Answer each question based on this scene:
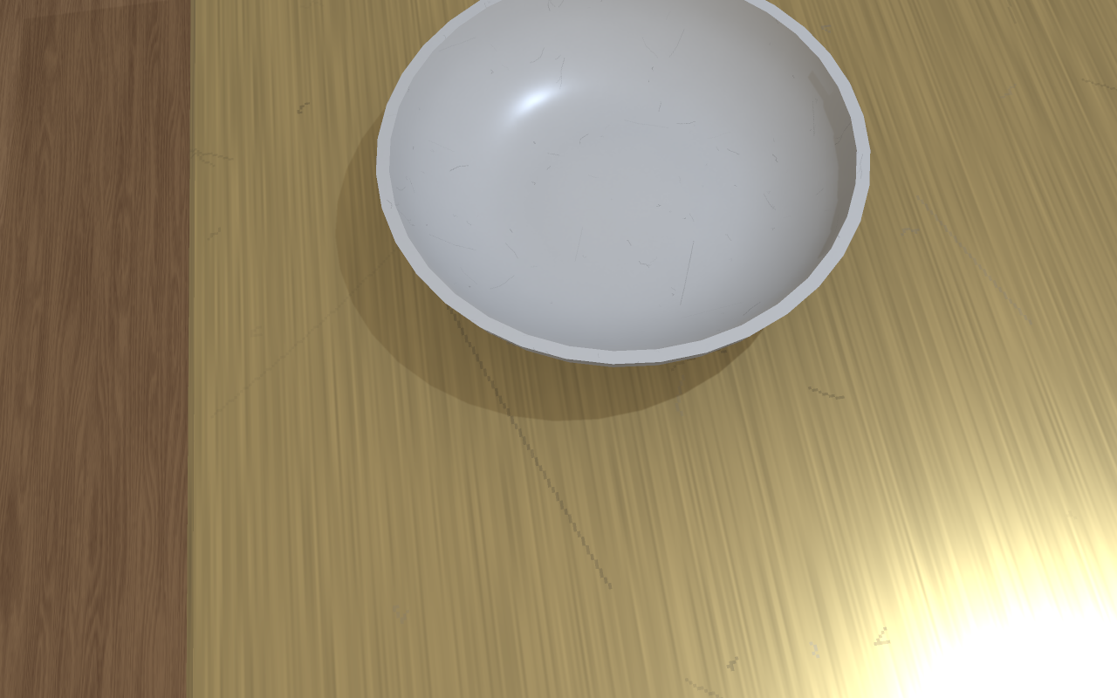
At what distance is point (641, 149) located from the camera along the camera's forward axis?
28.8 centimetres

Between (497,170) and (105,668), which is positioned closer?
(497,170)

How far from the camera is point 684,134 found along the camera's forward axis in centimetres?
29.0

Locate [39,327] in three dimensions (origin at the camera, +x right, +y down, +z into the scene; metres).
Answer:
(-0.458, -0.019, 1.018)

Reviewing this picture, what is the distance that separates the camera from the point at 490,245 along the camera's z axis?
0.275 metres

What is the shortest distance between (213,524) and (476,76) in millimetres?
125

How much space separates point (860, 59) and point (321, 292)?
15.3cm

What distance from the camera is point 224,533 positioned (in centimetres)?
25.0

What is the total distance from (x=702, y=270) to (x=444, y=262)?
6.0 cm

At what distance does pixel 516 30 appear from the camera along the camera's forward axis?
28.8 centimetres

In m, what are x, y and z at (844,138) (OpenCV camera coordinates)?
(0.066, -0.048, 0.264)

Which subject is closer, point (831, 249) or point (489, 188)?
point (831, 249)

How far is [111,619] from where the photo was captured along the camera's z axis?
35.24 inches

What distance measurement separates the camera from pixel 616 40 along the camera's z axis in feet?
0.964

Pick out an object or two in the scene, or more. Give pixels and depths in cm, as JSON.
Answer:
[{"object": "bowl", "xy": [623, 173], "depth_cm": 28.5}]

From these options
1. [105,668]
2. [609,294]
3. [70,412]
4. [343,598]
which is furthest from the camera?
[70,412]

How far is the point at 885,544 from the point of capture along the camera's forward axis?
0.244 meters

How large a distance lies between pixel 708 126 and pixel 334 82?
10.0 cm
